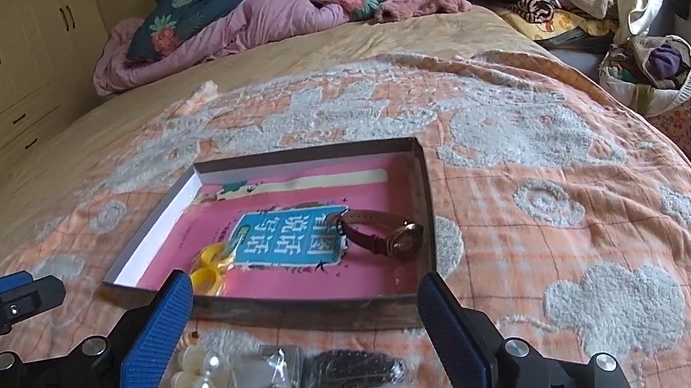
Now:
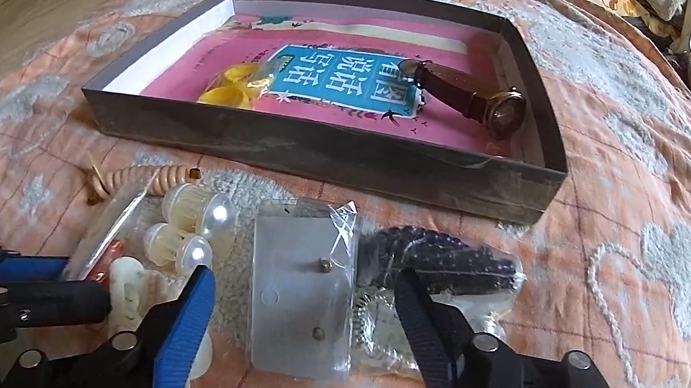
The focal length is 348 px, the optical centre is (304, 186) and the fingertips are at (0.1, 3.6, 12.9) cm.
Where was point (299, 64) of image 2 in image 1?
[253, 234]
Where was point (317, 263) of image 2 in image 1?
[270, 385]
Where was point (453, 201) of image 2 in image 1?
[365, 325]
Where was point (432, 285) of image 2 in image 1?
[345, 386]
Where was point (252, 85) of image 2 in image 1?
[221, 265]
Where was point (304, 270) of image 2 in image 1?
out of view
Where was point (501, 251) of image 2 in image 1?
[400, 352]
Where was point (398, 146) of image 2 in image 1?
[317, 303]
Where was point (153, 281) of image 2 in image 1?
out of view
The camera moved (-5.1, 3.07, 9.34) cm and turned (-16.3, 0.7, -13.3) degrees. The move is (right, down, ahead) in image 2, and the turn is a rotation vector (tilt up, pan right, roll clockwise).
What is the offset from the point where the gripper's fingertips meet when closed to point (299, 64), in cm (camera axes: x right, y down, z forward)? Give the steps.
In image 1: (253, 234)
Lens distortion: too large to triangulate
Estimated depth ≈ 26.2 cm
Right of the camera ≈ -0.5 cm
Down from the camera ≈ -9.7 cm
Offset = (right, down, depth) − fingertips = (-0.5, -9.7, 26.2) − (0.1, 3.6, 12.9) = (-0.6, -13.3, 13.3) cm
Between the fingers? no
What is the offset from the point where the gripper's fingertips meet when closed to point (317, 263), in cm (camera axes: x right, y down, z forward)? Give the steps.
In image 1: (270, 385)
Lens distortion: too large to triangulate
Estimated depth ≈ 12.6 cm
Right of the camera = (x − centre x) × depth ÷ focal length = (317 − 304) × 12.6 ÷ 348 = 0.5 cm
Down from the camera = (y − centre y) × depth ÷ focal length = (263 − 186) × 12.6 ÷ 348 = 2.8 cm
Offset = (right, down, depth) − fingertips = (0.5, 2.8, 12.6) − (0.1, 3.6, 12.9) = (0.4, -0.8, -0.3) cm
Between the fingers? yes
